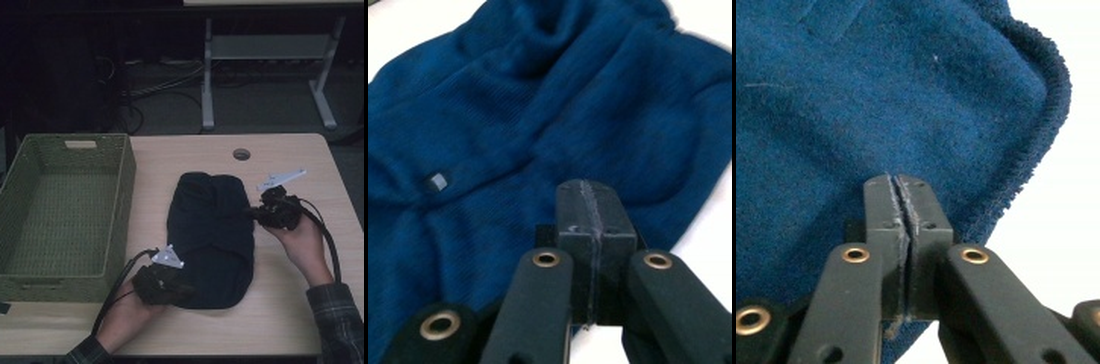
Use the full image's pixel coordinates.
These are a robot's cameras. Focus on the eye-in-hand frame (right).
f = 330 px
From this vantage point, how far off is the knit at (771, 114)? Use mm.
Answer:
approximately 104 millimeters
From this vantage point, how far off is the surface at (833, 281)? Use mm.
Answer:
approximately 62 millimeters
From this vantage point, how far off is the surface at (1029, 134)? Use mm.
Answer:
approximately 140 millimeters
From this vantage point, how far off is the surface at (794, 32)? Use mm.
Answer:
approximately 119 millimeters
From this vantage point, how far off is the surface at (950, 147)? Use mm.
Answer:
approximately 124 millimeters
